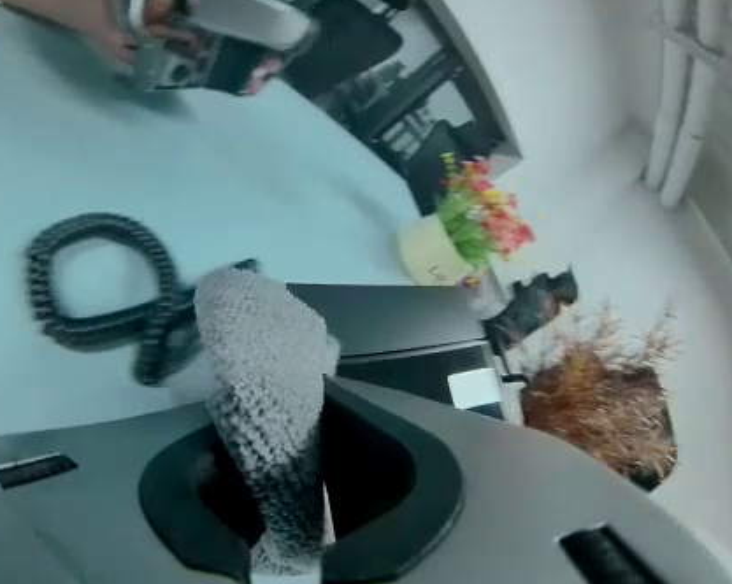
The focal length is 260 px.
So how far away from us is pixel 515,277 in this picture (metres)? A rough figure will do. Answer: 2.35 metres, roughly.
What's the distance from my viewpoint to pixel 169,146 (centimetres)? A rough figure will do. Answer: 15 centimetres.
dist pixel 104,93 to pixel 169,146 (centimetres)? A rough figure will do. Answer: Roughly 8 centimetres in a straight line.
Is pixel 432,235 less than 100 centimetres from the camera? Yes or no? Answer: yes
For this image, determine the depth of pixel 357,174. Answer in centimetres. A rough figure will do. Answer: Its depth is about 44 centimetres.
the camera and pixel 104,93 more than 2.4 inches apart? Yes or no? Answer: yes
